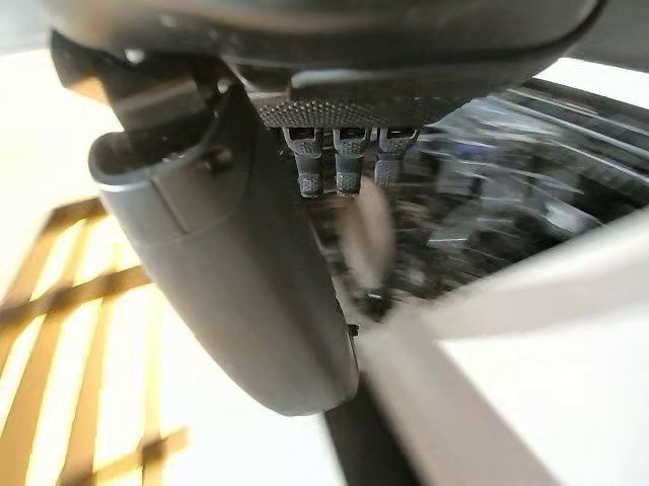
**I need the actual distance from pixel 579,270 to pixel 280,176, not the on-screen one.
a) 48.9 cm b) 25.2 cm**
b)

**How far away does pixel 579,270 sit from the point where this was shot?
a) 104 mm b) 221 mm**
b)

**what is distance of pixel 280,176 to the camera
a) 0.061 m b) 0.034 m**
a)

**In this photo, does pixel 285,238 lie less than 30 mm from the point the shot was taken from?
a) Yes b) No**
b)

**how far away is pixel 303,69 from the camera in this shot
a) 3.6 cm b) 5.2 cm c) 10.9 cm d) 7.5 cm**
b)

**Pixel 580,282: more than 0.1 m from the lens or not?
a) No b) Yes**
b)

